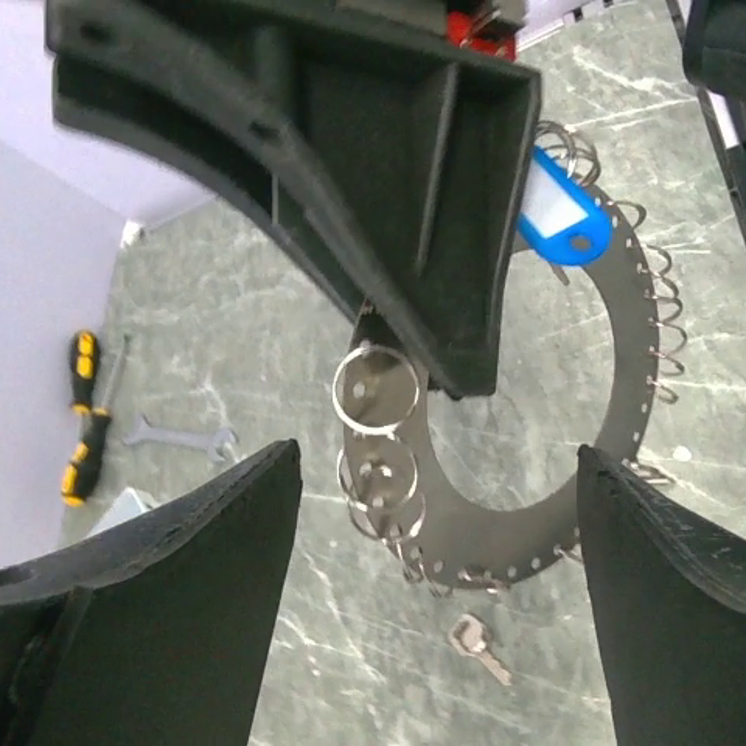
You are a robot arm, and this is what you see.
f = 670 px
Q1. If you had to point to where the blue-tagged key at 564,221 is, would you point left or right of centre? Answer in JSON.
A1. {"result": "right"}

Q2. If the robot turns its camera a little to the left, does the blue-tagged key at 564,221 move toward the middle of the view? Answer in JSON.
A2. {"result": "no"}

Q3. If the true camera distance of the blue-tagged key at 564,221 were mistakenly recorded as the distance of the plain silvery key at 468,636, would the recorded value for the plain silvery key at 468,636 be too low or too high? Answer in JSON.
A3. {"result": "too low"}

